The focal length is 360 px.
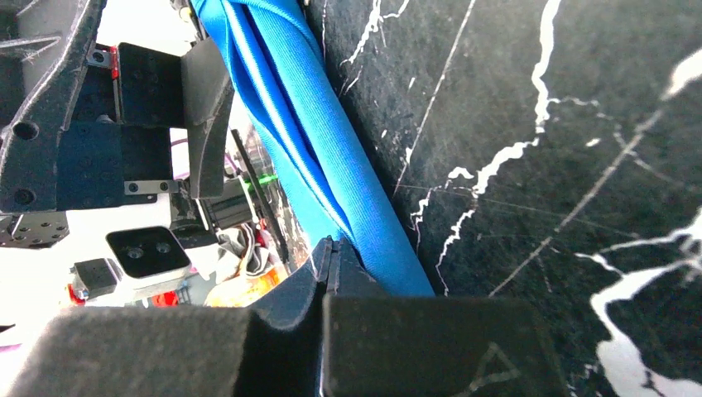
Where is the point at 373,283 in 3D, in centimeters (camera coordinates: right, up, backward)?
(0.6, -2.1, -9.1)

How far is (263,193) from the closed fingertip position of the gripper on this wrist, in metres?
0.328

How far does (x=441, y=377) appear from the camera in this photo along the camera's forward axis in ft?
0.096

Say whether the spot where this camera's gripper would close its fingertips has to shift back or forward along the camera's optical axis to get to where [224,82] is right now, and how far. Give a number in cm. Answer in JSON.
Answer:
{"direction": "forward", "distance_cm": 6.4}

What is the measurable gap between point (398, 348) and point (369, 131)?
0.089 metres

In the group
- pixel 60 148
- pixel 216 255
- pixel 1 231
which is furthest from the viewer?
pixel 216 255

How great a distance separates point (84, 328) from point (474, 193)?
6.9cm

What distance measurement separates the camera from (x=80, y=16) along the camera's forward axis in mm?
143

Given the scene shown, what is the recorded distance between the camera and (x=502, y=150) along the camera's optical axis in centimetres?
6.5

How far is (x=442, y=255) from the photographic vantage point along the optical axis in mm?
99

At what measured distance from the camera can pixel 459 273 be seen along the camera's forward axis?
0.094 m

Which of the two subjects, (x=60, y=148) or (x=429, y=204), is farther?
(x=60, y=148)

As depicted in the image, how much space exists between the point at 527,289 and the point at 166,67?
25.4cm

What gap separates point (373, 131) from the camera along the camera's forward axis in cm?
11.0

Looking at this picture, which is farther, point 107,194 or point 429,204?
point 107,194

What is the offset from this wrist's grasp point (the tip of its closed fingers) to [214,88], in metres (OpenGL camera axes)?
(-0.076, 0.088, -0.071)

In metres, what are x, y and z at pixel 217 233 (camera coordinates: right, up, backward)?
(-0.174, -0.041, -0.463)

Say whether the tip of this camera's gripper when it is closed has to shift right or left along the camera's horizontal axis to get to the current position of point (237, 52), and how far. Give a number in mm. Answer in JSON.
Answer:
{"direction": "left", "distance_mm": 36}

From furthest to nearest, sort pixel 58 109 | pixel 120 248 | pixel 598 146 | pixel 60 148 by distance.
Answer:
pixel 120 248 → pixel 60 148 → pixel 58 109 → pixel 598 146

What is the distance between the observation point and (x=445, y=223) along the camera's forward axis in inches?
3.59

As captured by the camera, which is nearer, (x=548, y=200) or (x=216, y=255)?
(x=548, y=200)

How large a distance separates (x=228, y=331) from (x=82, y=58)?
17.5cm

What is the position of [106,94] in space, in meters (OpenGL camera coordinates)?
(-0.152, 0.067, -0.220)

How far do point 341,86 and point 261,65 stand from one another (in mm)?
29

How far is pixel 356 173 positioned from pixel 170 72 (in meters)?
0.197

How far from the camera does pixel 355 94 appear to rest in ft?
0.370

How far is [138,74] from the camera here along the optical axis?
22.4cm
